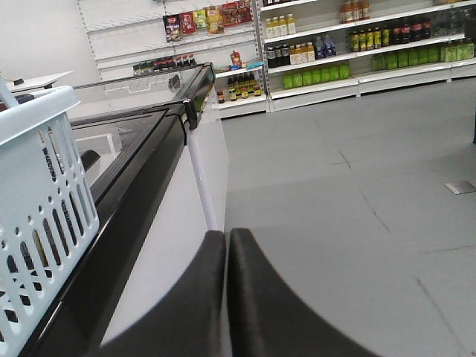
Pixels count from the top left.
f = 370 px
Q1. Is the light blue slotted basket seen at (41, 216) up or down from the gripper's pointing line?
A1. Down.

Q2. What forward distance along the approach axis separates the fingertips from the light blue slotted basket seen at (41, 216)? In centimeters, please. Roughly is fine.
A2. 14 cm.

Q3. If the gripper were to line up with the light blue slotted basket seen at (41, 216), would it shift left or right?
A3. Left.

